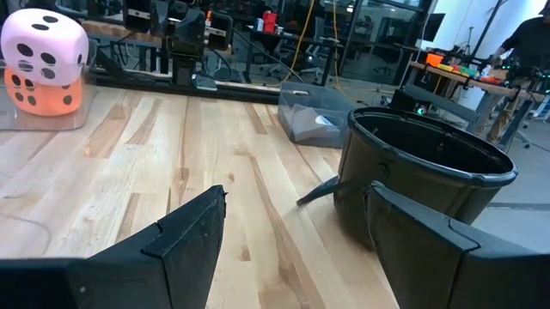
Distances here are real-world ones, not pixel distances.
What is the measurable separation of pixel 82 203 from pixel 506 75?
3.684 m

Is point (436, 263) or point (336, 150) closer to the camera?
point (436, 263)

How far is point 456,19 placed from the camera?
3.799 m

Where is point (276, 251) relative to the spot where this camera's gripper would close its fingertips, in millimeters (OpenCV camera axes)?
(-7, 88, 194)

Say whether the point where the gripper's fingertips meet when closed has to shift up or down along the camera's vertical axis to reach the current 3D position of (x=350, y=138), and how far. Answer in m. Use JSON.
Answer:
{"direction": "up", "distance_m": 0.034}

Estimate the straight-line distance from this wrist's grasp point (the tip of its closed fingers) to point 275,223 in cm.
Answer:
24.2

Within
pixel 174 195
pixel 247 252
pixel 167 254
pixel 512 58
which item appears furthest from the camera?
pixel 512 58

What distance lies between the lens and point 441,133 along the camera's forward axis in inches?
14.86

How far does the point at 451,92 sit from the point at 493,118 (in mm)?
573

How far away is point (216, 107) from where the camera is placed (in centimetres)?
66.3

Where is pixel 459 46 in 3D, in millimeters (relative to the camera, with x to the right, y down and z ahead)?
(2360, -1340, 3523)

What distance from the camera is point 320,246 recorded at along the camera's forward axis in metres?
0.322

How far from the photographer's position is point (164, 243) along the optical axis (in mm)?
63

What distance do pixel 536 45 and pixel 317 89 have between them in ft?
10.530

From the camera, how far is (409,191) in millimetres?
262

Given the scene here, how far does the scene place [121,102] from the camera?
0.586 metres

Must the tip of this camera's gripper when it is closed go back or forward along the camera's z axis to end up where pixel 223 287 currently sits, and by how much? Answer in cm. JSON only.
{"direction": "forward", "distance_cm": 14.2}

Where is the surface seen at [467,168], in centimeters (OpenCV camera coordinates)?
(24.2, 2.0, 34.8)

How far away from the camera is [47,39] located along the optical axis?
1.244ft

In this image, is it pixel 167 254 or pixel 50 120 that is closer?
pixel 167 254

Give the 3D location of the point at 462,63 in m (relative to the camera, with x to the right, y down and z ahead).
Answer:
(2.285, -1.077, 3.350)

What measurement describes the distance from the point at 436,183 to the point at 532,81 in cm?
349.1

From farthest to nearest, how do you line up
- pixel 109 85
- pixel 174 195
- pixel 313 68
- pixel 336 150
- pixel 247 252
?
1. pixel 313 68
2. pixel 109 85
3. pixel 336 150
4. pixel 174 195
5. pixel 247 252

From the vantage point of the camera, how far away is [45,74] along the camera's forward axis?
39.6 cm

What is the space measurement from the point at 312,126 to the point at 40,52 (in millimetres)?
438

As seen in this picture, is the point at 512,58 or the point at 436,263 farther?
the point at 512,58

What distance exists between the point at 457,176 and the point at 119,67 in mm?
706
